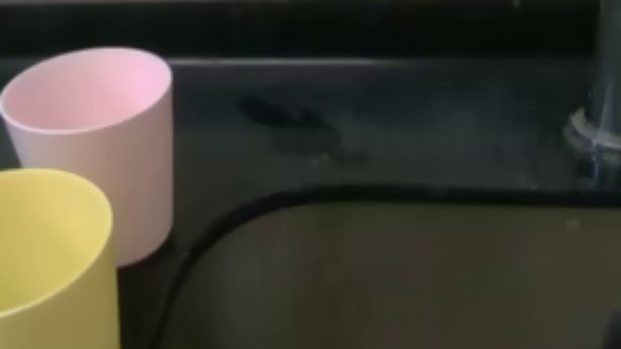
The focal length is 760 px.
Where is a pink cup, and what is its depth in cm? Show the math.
Position in the image: (86, 102)
Endpoints: (19, 157), (171, 157)
Span in the image = 171 - 19 = 152 px
True span ≈ 6.5 cm
Depth = focal length · true span / span in the image = 760 · 6.5 / 152 = 32.5 cm
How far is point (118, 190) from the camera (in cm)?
31.8
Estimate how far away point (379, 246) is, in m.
0.342
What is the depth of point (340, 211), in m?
0.364
